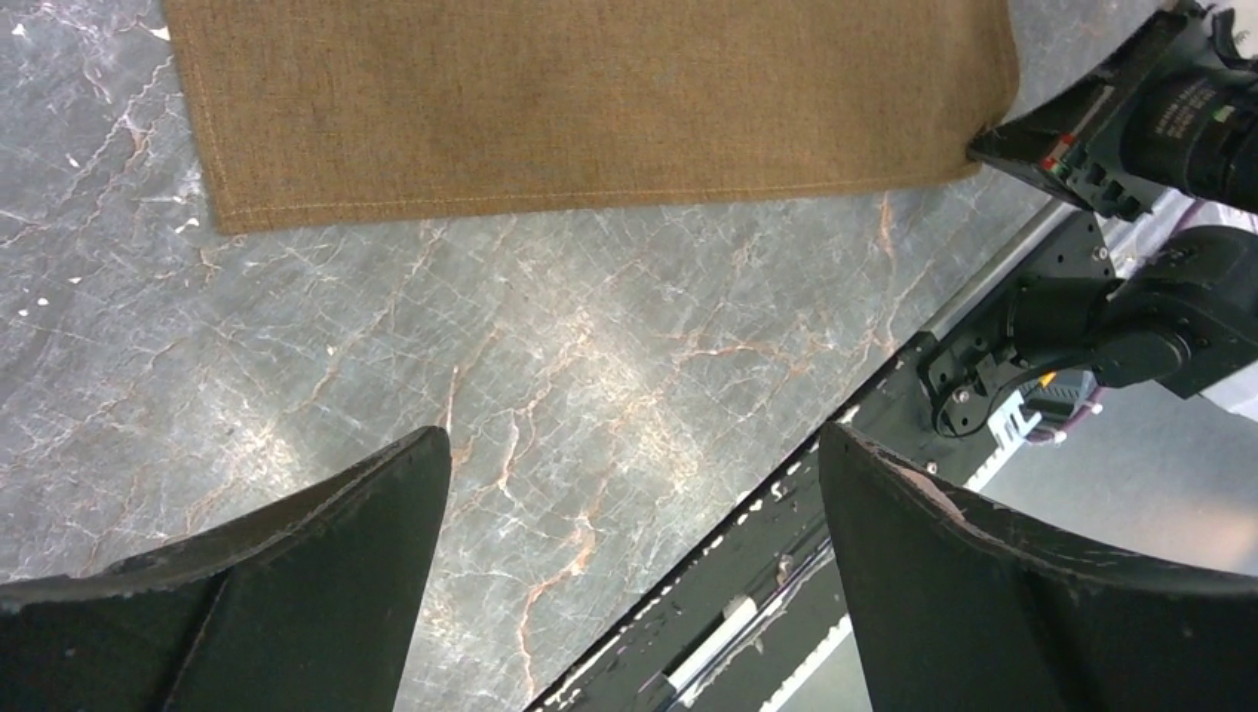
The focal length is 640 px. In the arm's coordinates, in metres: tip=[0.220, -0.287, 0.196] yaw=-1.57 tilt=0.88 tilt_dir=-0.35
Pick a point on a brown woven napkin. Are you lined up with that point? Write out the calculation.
Brown woven napkin: at (386, 110)
Where the gripper would land if lowered straight down: (489, 371)
Error right in the image ≈ -0.045 m
Error up in the image ≈ 0.121 m
Image right, in the arm's axes = (cos(yaw), sin(yaw)) = (cos(-1.57), sin(-1.57)) = (0.001, -1.000)
Image up, in the arm's axes = (-sin(yaw), cos(yaw)) = (1.000, 0.001)
Move = error right · image right + error up · image up = -0.045 · (0.001, -1.000) + 0.121 · (1.000, 0.001) = (0.121, 0.045) m
Goal = tip + move = (0.220, -0.287) + (0.121, 0.045) = (0.341, -0.242) m
Distance to move = √(0.121² + 0.045²) = 0.129 m
Lined up (within 0.02 m)? 0.129 ≥ 0.02, so no
